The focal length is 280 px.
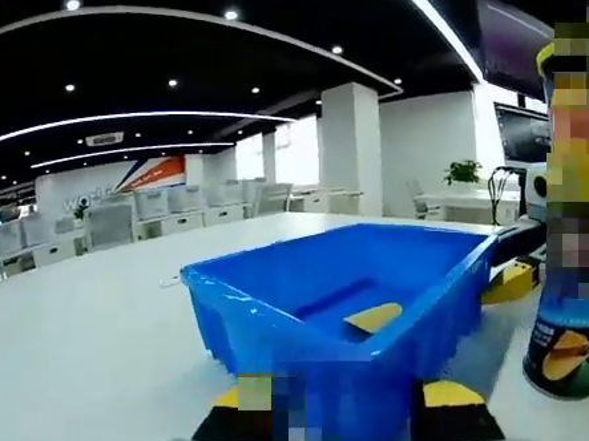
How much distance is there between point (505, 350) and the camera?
0.15 metres

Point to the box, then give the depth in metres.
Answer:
(353, 323), 0.204 metres

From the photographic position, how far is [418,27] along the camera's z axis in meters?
2.60

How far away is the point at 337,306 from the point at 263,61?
13.904 ft

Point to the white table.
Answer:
(60, 363)

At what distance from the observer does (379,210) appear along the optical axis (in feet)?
15.42

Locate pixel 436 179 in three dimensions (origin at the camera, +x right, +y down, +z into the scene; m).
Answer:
(2.420, -0.751, 4.367)

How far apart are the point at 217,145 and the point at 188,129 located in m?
0.90

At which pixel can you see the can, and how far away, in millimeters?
(579,323), 78 millimeters

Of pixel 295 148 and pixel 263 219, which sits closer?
pixel 263 219

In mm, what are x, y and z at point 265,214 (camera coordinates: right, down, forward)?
(-299, -63, 2851)

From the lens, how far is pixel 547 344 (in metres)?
0.10

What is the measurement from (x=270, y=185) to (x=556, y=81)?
109.48 inches

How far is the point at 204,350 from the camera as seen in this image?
0.21 m

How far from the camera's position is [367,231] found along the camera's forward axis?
31.5 centimetres

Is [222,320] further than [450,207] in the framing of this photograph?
No

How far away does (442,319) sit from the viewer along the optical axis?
0.376 feet

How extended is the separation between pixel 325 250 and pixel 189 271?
142mm

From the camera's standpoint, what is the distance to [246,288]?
0.720 ft

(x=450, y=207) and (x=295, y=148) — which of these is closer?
(x=450, y=207)
